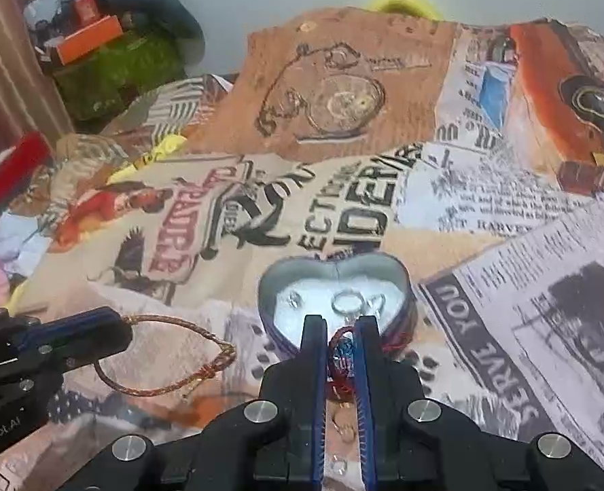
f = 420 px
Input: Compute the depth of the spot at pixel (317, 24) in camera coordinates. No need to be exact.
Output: 722mm
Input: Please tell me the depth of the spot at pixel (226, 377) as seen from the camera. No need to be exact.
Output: 258mm
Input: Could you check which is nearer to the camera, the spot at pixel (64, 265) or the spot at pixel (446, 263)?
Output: the spot at pixel (446, 263)
